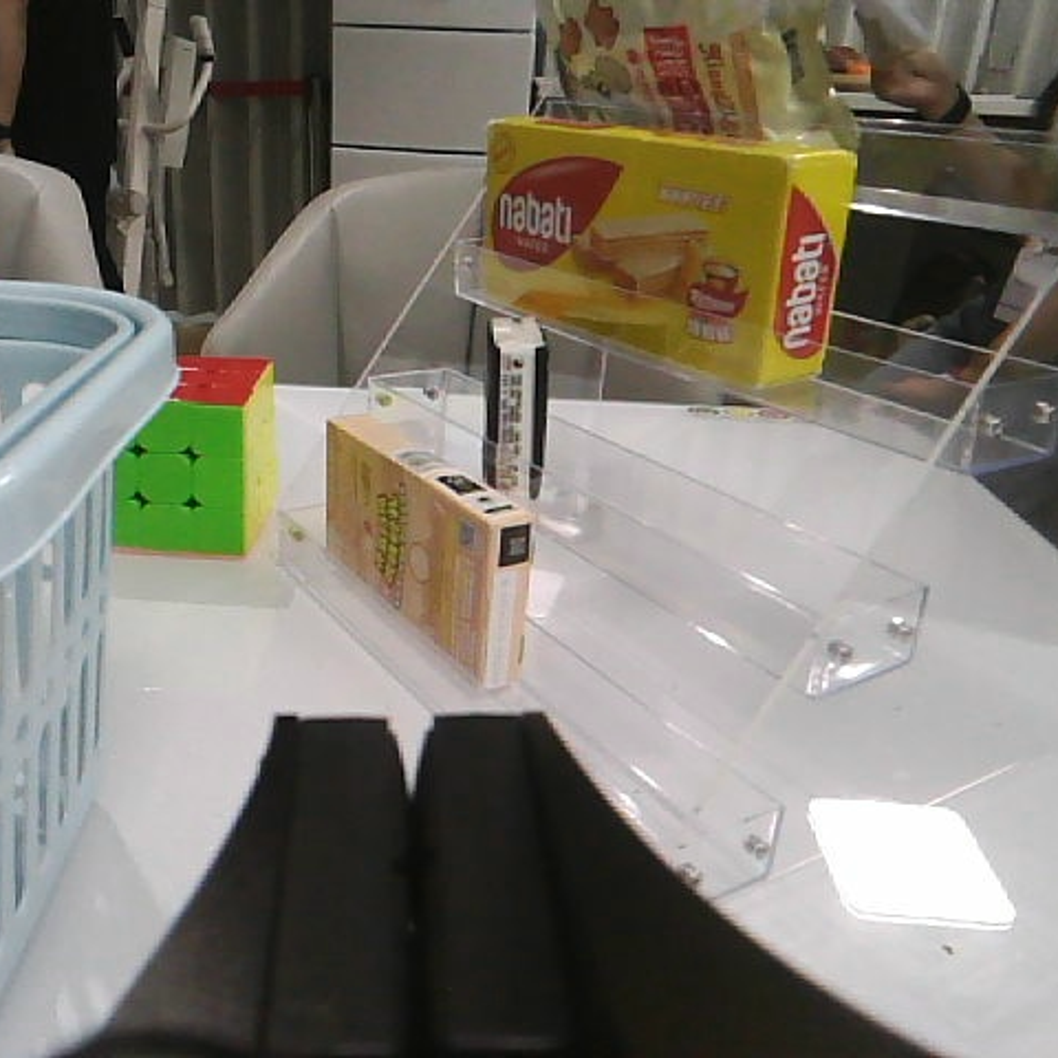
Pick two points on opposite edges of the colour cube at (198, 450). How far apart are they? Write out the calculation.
Real span ≈ 11.5 cm
Edge pixels: (194, 553), (203, 357)
Apparent span = √((203 - 194)² + (553 - 357)²) = 196 px
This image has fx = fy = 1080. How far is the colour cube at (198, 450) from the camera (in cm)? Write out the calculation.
Distance = focal length × real span / apparent span = 1080 × 11.5 / 196 = 63.4 cm
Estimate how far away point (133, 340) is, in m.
0.324
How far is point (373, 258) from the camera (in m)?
1.087
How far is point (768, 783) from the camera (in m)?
0.440
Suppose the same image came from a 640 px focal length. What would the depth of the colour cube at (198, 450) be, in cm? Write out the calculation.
Distance = focal length × real span / apparent span = 640 × 11.5 / 196 = 37.6 cm
